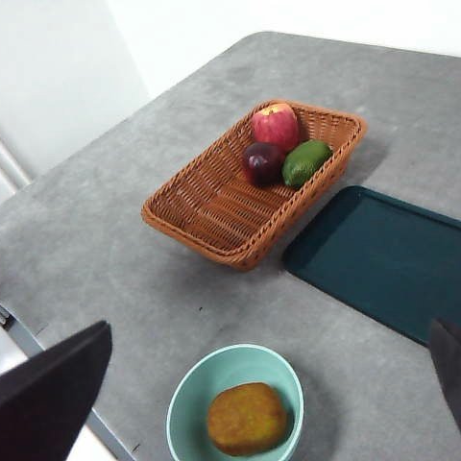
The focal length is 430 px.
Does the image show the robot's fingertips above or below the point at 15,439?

above

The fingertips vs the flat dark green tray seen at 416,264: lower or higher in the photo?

lower

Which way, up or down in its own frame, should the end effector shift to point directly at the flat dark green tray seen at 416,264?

down

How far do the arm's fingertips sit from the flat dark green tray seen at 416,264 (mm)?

~397 mm

